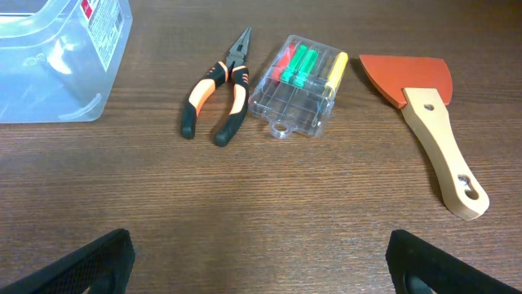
The image puts the orange blade at column 395, row 73 at a depth of 10.9 inches.
The container at column 292, row 98 measures 2.9 inches across.
